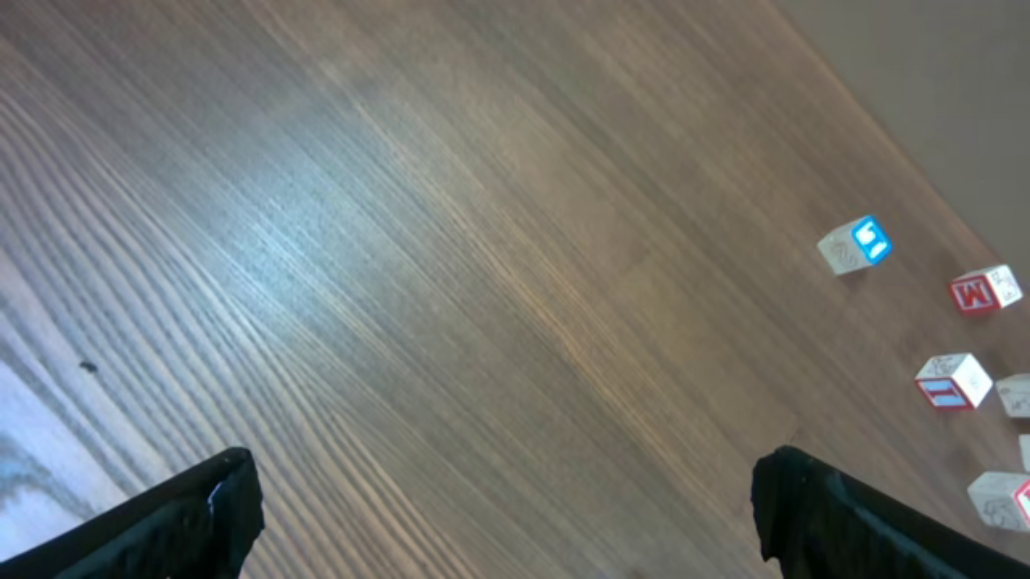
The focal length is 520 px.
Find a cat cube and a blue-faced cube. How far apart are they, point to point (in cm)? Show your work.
Cat cube: pixel (1000, 491), depth ≈ 38.0 cm
Blue-faced cube: pixel (856, 246), depth ≈ 38.6 cm
Offset in the image plane ≈ 20.7 cm
Depth offset = 38.6 − 38.0 = 0.6 cm
Distance = √(offset in the image plane² + depth offset²) = √(20.7² + 0.6²) = 20.7 cm
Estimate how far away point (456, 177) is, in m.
0.335
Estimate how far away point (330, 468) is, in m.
0.273
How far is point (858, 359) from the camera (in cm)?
39.5
